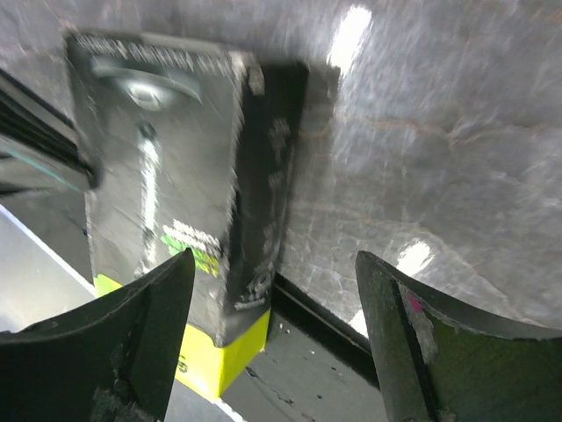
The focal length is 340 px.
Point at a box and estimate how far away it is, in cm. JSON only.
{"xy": [188, 122], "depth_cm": 13.7}
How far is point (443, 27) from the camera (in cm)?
13.1
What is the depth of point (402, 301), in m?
0.10
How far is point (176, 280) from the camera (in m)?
0.12
